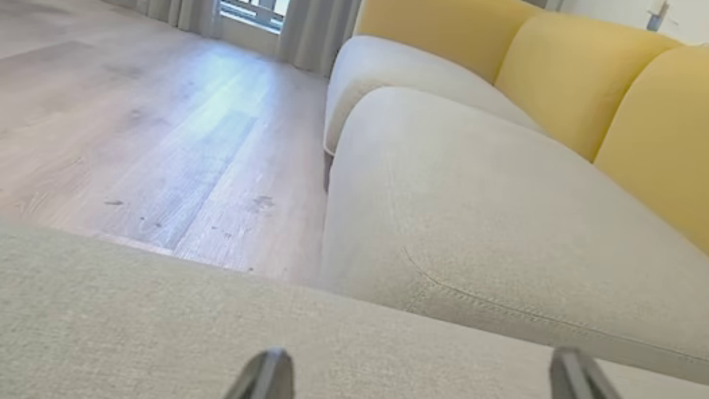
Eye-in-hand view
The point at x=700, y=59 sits 1.394 meters from the camera.
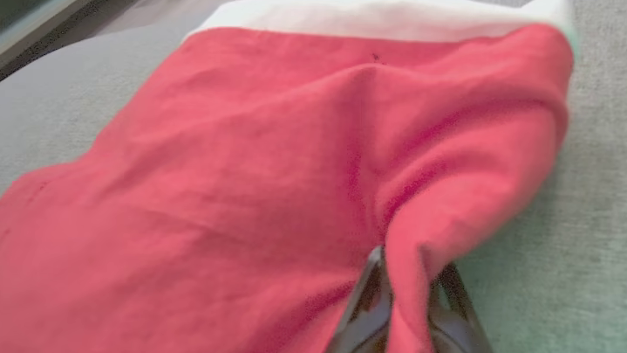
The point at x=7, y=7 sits 1.906 meters from the camera.
